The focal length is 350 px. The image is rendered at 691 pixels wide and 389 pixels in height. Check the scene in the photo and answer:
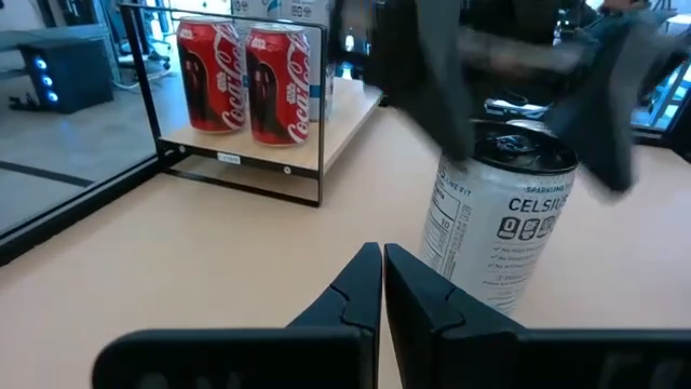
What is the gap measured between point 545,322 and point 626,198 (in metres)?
0.300

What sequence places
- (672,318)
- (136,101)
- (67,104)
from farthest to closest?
(136,101), (67,104), (672,318)

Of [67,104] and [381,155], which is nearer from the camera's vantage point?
[381,155]

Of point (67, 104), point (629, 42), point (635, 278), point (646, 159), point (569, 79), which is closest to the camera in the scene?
point (629, 42)

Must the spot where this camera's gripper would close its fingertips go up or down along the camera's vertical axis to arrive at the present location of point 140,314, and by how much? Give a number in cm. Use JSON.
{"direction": "down", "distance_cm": 6.5}

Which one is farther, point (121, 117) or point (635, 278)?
point (121, 117)

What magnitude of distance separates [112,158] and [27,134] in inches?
30.91

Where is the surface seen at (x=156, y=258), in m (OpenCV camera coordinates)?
(-0.167, 0.053, 0.301)

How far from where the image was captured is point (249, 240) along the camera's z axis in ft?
1.091

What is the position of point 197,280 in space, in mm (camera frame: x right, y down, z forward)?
(-124, 67, 284)

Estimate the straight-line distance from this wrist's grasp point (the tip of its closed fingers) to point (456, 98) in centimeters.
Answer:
8.5

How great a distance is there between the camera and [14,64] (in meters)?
2.715

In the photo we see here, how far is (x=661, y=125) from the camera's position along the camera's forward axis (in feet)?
2.171

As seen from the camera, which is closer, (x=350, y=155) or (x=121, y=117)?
(x=350, y=155)

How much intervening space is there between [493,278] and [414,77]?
0.359ft

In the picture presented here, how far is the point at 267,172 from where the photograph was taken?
0.446 m

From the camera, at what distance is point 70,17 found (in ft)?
9.817

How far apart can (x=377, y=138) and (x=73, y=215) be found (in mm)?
408

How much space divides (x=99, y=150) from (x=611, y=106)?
2.779 meters

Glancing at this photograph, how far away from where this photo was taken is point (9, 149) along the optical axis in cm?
220.0

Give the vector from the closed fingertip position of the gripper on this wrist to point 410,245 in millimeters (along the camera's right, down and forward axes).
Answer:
(50, 28, 233)

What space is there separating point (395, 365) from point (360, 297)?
18.7 cm

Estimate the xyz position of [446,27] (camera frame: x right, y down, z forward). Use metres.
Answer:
(0.043, -0.075, 0.153)

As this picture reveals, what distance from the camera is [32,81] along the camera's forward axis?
105.79 inches

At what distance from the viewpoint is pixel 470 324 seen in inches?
2.32

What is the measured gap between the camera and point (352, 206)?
0.393 m

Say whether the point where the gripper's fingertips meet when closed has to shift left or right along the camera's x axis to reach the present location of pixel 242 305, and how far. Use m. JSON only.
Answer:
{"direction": "left", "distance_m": 0.091}
